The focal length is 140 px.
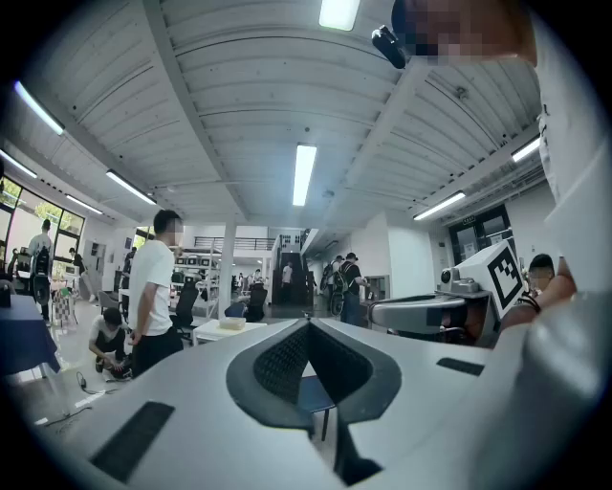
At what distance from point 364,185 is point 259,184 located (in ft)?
6.32

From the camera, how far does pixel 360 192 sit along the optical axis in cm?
260.2

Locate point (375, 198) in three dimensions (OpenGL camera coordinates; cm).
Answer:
(149.7, 100.0, -278.7)

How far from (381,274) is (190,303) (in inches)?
156.74

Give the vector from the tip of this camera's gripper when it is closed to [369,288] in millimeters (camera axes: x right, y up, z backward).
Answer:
(1647, -1031, -3291)

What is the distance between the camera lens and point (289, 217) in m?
3.81

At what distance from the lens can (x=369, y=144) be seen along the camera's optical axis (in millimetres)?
1442

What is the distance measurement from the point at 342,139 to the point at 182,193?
3.27 meters

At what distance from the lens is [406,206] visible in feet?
9.69

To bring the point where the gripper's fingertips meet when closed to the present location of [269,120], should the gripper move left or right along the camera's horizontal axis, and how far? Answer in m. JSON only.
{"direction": "left", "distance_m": 0.400}

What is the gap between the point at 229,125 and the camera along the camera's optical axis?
4.240ft

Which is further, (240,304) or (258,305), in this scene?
(258,305)

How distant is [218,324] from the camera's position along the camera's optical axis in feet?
2.70

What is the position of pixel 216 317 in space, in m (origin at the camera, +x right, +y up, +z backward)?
(-2.216, -1.807, -3.108)

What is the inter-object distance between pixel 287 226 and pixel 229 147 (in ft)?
7.83

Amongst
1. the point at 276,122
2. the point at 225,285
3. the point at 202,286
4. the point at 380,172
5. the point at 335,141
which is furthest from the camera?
the point at 225,285

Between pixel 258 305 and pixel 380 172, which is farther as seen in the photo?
pixel 258 305

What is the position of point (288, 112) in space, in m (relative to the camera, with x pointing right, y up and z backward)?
(-0.170, 1.422, -1.208)

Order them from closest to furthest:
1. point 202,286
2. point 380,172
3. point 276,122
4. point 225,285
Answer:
point 276,122
point 380,172
point 202,286
point 225,285

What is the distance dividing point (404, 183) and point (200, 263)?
451.9 centimetres

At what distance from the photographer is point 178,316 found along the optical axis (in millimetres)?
1999

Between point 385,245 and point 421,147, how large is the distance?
2081mm

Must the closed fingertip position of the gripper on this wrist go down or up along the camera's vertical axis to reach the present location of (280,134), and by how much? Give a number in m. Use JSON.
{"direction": "up", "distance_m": 1.413}

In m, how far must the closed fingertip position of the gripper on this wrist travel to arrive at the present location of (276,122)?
1.92

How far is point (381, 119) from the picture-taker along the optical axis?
1137mm

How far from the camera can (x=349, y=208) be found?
3.25 m

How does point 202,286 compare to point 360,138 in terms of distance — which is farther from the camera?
point 202,286
